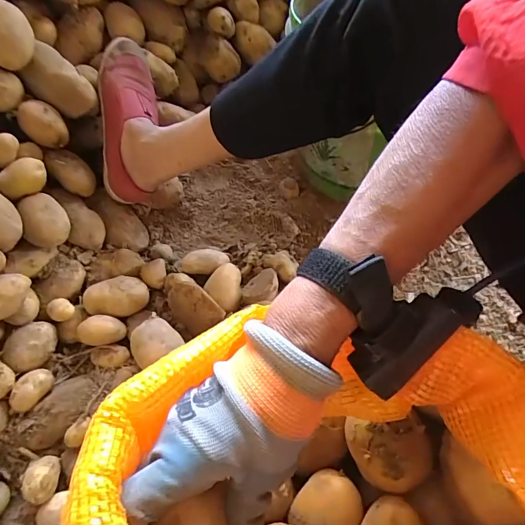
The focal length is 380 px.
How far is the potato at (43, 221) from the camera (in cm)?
53.7
